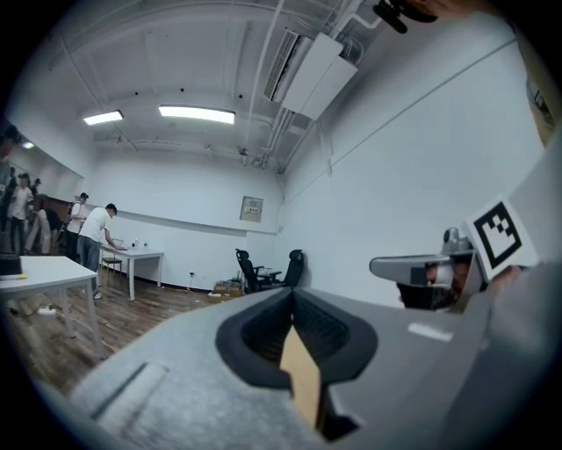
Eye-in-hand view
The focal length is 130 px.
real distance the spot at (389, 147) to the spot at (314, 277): 144.8cm
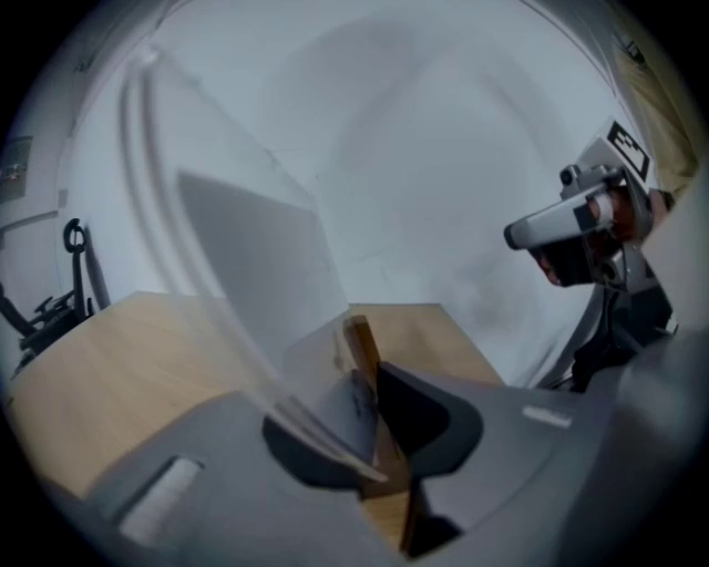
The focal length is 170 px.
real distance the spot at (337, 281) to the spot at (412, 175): 25.1cm
